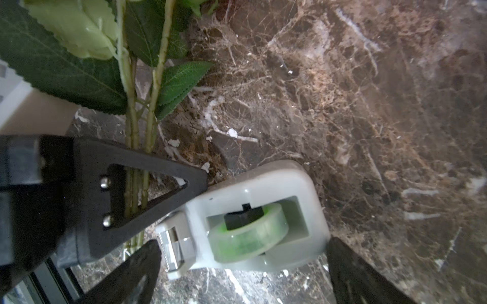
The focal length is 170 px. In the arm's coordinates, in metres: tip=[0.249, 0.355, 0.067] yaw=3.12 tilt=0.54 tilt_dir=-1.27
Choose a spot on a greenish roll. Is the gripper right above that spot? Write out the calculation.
Greenish roll: pixel (239, 244)
Spot straight below the gripper: (244, 247)
Gap right in the picture ≈ -0.003 m
Gap up in the picture ≈ 0.001 m
Picture right, in the arm's axes = (cos(yaw), sin(yaw)) = (cos(3.12), sin(3.12)) = (-1.000, 0.022)
Picture up, in the arm's axes = (-sin(yaw), cos(yaw)) = (-0.022, -1.000)
Move = gap right × picture right + gap up × picture up = -0.003 × (-1.000, 0.022) + 0.001 × (-0.022, -1.000) = (0.003, -0.001) m
New position = tip + move = (0.249, 0.355) + (0.003, -0.001) = (0.252, 0.354) m
Distance to move = √(0.003² + (-0.001)²) = 0.003 m
Lined up (within 0.02 m)? 0.003 < 0.02, so yes
